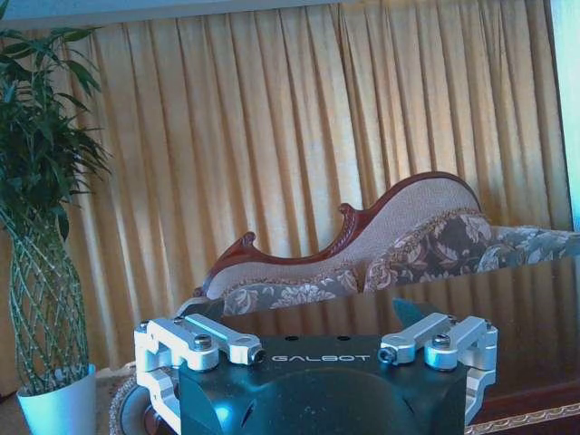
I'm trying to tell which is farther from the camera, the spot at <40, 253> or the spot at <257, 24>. spot at <257, 24>
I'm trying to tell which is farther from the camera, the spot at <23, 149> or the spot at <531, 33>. spot at <531, 33>
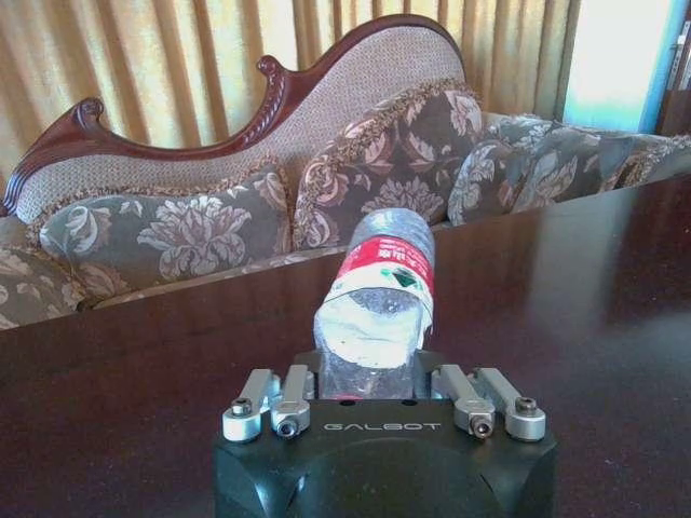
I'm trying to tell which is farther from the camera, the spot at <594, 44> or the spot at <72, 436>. spot at <594, 44>
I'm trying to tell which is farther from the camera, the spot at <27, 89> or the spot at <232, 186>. spot at <27, 89>
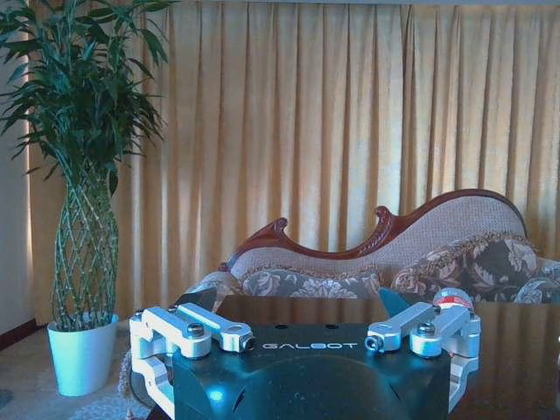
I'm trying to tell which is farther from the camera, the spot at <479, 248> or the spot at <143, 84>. spot at <143, 84>
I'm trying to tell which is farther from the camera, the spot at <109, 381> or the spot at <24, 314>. spot at <24, 314>
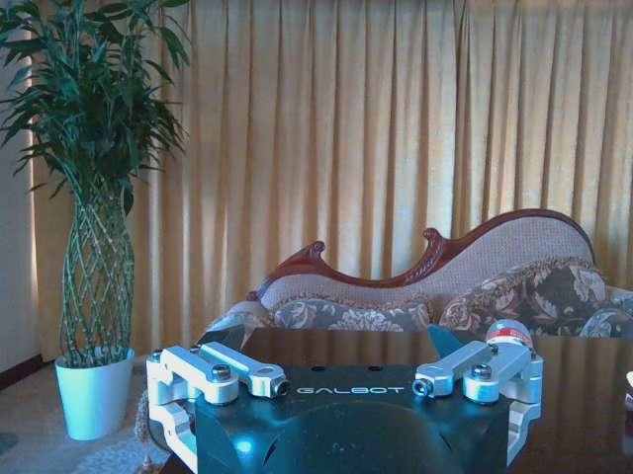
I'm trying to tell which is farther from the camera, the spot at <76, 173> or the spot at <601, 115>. spot at <601, 115>
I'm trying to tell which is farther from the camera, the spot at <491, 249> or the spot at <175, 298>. spot at <175, 298>
